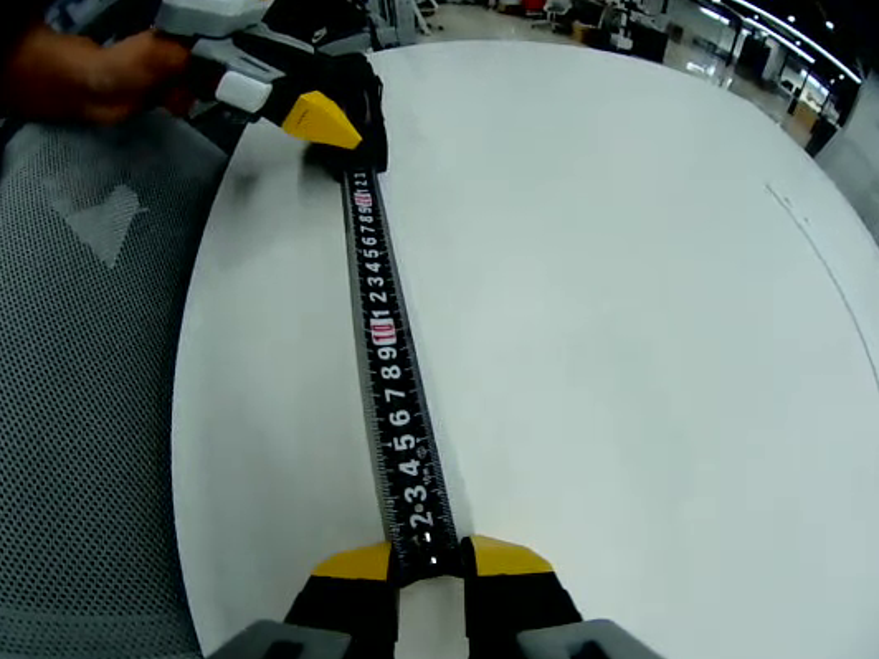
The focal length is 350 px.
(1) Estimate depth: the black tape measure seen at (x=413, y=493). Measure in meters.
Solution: 0.122m
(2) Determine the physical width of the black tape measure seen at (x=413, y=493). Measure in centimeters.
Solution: 2.3cm
